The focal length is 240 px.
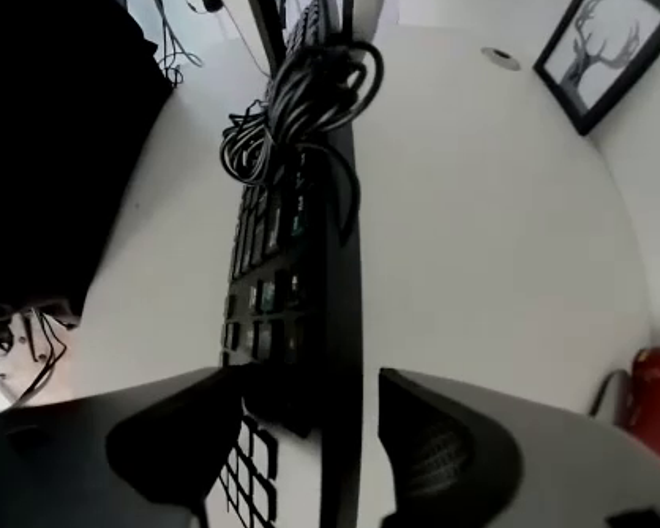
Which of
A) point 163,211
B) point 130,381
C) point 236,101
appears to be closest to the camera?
point 130,381

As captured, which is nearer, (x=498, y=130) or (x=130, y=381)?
(x=130, y=381)

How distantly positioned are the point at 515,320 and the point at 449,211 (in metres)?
0.097

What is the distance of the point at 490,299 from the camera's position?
0.515 feet

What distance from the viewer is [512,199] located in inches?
7.10

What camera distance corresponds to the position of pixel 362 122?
0.709 ft

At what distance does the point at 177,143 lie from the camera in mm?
227

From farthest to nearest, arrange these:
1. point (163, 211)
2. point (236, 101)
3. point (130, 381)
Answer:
1. point (236, 101)
2. point (163, 211)
3. point (130, 381)

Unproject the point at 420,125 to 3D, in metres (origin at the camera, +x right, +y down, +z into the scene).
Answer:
(0.092, -0.137, 0.211)

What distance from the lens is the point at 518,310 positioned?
0.501 feet

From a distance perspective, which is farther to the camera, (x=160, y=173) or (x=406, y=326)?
(x=160, y=173)

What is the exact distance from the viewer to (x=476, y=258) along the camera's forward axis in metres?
0.167

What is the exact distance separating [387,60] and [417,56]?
0.049 meters

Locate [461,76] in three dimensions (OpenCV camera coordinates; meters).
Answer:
(0.174, -0.238, 0.238)

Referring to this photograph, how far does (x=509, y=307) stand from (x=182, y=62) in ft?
1.842

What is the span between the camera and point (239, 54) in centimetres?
28.1

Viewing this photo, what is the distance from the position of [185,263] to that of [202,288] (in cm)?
3.0

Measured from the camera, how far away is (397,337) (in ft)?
0.505

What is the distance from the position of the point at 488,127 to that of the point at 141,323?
0.385 meters

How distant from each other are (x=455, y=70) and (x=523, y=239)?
24.5 cm

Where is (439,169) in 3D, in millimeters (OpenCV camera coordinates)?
(97, -82, 192)

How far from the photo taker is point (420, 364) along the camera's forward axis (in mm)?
147

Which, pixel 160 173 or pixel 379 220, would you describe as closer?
pixel 379 220
